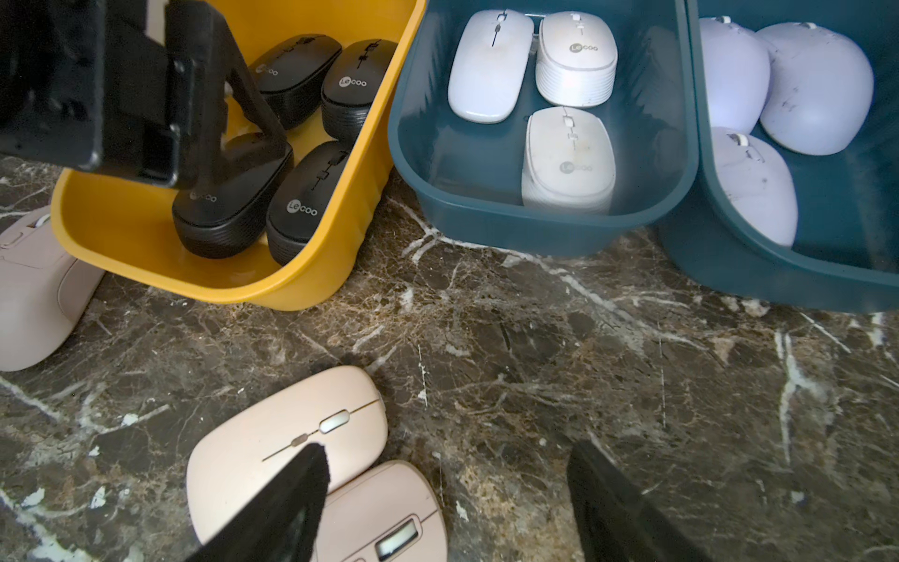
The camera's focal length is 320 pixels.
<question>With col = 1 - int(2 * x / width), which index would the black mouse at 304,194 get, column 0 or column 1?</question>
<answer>column 1</answer>
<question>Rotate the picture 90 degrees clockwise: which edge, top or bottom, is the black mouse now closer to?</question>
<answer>top</answer>
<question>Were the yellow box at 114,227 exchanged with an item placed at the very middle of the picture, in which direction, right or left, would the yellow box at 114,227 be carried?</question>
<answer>right</answer>
